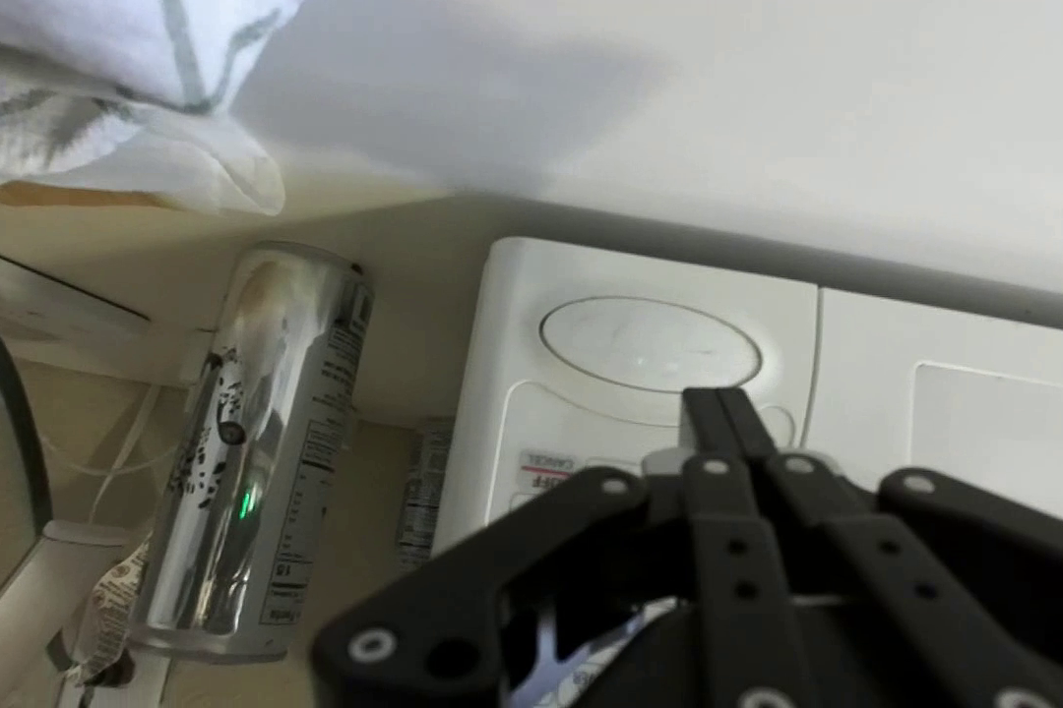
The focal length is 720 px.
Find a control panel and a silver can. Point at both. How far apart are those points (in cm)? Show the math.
Control panel: pixel (525, 414), depth ≈ 19.3 cm
Silver can: pixel (257, 453), depth ≈ 24.8 cm
Difference in the image plane ≈ 9.8 cm
Depth difference = 24.8 − 19.3 = 5.5 cm
Straight-line distance = √(difference in the image plane² + depth difference²) = √(9.8² + 5.5²) = 11.2 cm
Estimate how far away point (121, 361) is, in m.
0.496
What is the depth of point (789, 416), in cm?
20.2
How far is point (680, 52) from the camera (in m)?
0.154
